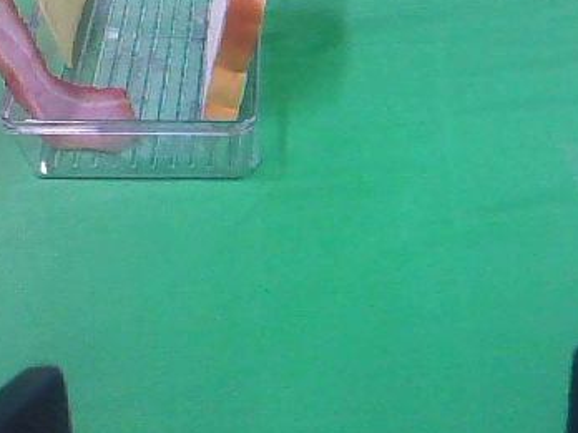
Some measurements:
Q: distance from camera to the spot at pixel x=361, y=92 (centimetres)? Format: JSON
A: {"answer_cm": 50.4}
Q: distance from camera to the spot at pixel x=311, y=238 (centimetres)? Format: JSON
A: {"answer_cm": 43.6}
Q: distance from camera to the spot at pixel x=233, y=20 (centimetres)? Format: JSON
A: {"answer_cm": 42.2}
